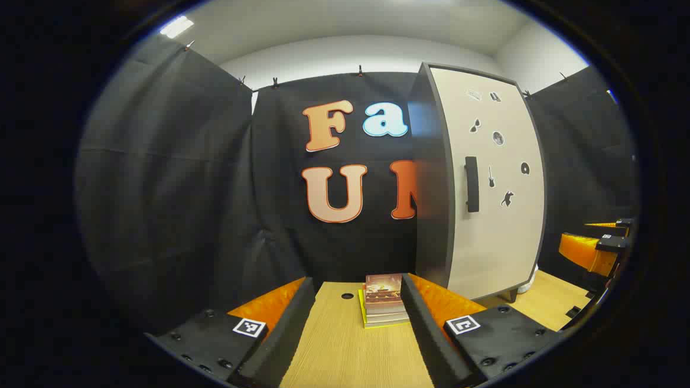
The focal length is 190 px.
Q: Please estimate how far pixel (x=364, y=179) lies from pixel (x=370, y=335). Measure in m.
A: 0.767 meters
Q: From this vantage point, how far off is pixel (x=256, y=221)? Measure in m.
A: 0.908 meters
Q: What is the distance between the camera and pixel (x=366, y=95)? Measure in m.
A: 0.935 meters
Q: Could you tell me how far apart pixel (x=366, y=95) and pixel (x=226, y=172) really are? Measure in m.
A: 0.855 meters
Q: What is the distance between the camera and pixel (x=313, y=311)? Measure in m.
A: 0.640 meters
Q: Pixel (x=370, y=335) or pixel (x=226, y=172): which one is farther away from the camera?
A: pixel (x=226, y=172)
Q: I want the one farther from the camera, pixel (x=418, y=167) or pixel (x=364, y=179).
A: pixel (x=364, y=179)
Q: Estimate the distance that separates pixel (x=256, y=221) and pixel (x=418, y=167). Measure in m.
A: 0.819 meters
